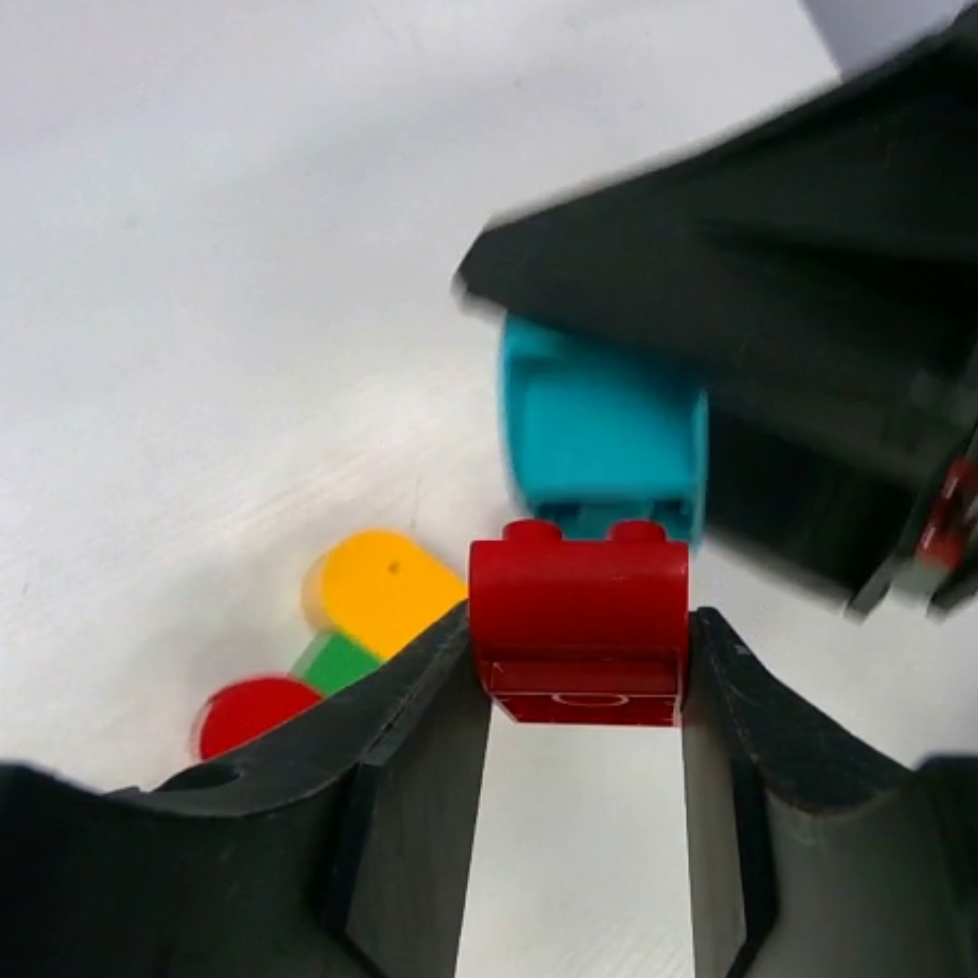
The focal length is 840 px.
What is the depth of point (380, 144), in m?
0.34
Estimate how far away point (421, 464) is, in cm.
32.1
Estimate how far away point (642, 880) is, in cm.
33.7
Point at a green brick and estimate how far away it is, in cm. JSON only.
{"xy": [331, 663], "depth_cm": 26.1}
